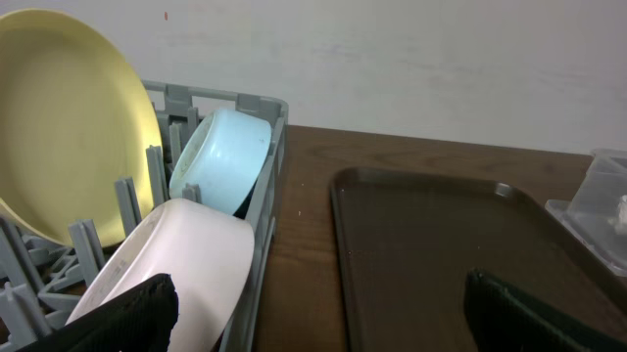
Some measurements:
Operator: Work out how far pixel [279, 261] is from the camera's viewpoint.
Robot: 0.321 m
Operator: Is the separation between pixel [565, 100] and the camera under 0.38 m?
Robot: no
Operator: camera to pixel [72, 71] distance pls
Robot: 0.258 m
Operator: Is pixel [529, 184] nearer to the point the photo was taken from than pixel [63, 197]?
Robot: no
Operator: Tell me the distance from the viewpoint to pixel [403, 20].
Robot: 0.524 m
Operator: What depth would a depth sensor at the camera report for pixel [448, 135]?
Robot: 0.641 m
